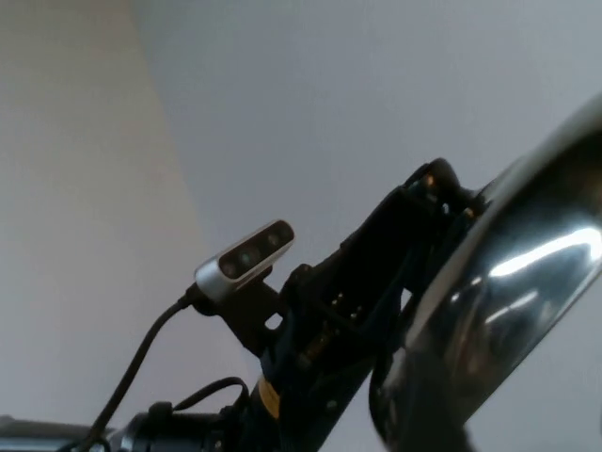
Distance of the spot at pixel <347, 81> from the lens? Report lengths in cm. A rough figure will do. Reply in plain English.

It's 97 cm away.

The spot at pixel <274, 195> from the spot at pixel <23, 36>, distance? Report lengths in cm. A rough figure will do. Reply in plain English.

73 cm

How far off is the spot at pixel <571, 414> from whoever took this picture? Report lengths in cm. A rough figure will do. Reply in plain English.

It's 78 cm away.

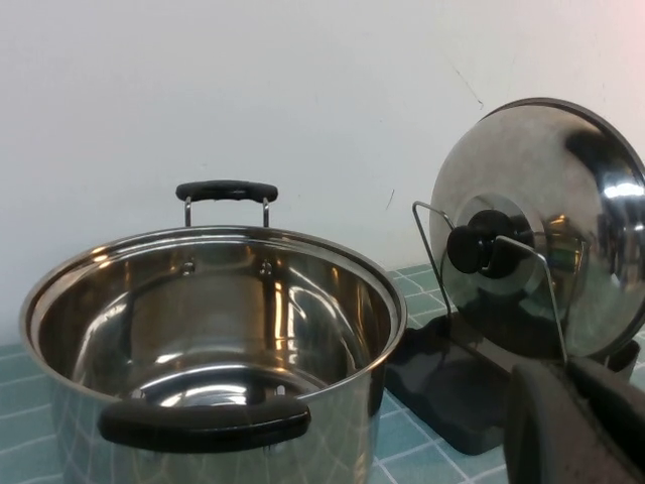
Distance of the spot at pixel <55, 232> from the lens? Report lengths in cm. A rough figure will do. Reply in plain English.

It's 57 cm away.

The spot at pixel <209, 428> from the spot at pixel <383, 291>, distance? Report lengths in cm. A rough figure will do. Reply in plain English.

19 cm

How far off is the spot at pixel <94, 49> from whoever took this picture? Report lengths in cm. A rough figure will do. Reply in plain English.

It's 52 cm away.

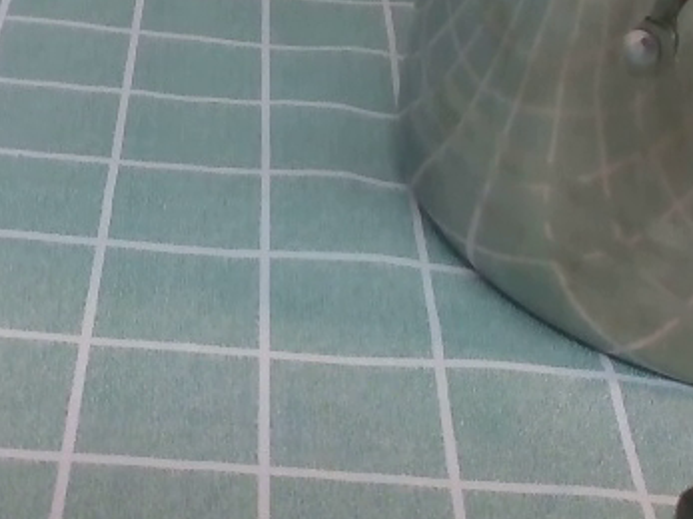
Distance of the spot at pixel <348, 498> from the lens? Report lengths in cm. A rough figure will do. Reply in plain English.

It's 32 cm away.

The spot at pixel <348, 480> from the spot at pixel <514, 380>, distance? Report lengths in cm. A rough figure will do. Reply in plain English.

7 cm

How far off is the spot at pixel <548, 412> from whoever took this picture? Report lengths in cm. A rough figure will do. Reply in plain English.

It's 36 cm away.

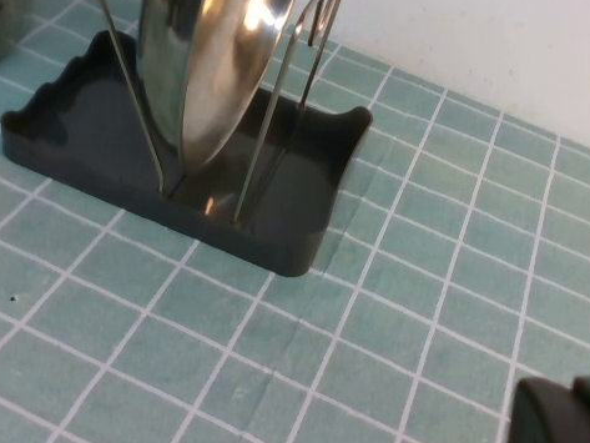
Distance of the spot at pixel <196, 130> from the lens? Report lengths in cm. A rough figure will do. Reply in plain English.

It's 44 cm away.

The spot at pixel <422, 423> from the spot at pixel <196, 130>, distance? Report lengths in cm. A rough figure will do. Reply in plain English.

20 cm

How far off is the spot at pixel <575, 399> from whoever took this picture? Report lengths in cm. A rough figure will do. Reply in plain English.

It's 11 cm away.

